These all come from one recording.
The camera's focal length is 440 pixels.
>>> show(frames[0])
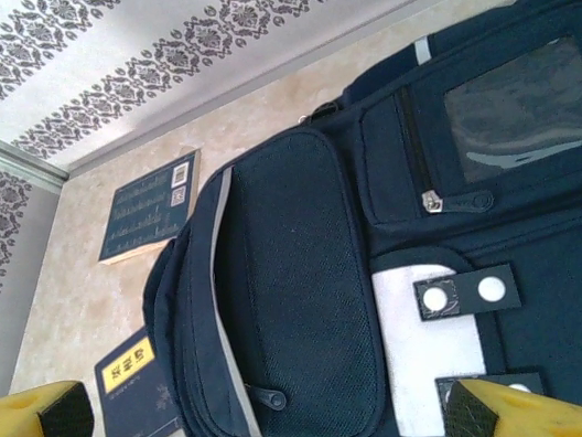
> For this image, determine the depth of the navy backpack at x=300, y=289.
32.4 cm
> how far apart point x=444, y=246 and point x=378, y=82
16.8 cm
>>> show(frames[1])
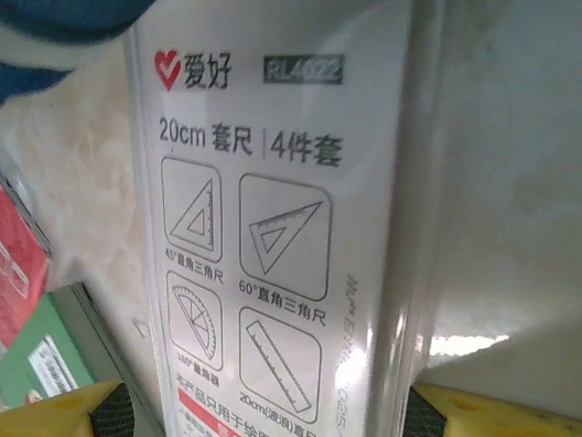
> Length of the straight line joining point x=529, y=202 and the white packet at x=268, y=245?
5.3 cm
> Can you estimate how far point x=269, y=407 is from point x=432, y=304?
5.6 cm
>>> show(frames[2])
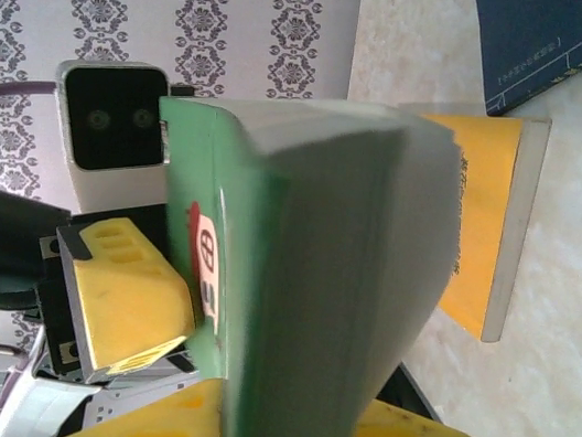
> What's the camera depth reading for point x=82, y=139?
17.5 cm
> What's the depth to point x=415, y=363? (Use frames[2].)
39.6 cm
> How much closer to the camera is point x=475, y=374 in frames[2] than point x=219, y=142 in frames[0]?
26.8 cm
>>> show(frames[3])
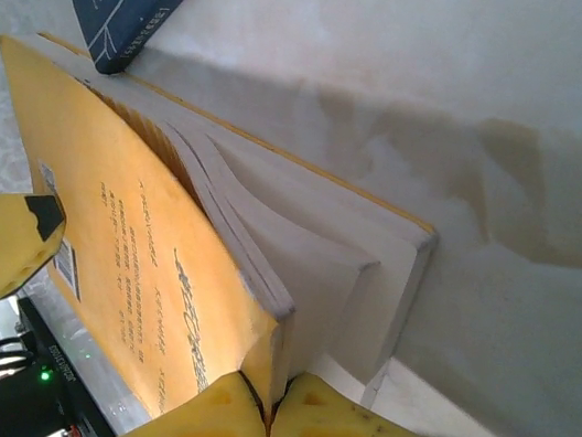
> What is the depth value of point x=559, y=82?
6.6 cm
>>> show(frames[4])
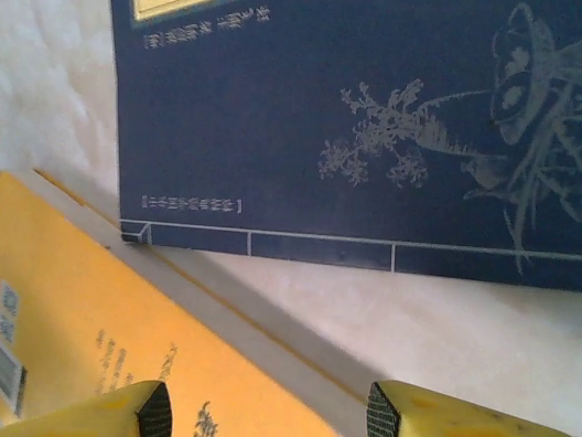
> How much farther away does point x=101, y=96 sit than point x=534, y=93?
8.9 cm
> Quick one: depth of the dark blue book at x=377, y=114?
12.3 cm
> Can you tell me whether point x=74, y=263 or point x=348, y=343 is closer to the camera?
point x=348, y=343
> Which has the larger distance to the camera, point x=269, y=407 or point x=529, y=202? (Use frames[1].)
point x=269, y=407
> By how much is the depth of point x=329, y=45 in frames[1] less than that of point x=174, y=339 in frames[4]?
7.2 cm
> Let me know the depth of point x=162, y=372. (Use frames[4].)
15.6 cm
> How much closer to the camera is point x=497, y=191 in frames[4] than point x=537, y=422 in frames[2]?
14.5 cm
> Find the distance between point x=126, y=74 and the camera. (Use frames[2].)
17.7 cm
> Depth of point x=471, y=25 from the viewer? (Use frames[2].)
33.6 cm
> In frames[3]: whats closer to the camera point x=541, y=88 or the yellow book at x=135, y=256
point x=541, y=88
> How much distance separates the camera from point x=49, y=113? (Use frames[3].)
17.6 cm
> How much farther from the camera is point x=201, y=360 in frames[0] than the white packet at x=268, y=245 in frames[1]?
24.5 cm
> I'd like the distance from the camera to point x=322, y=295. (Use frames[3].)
9.6 cm
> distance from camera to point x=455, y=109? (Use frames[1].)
7.0 cm
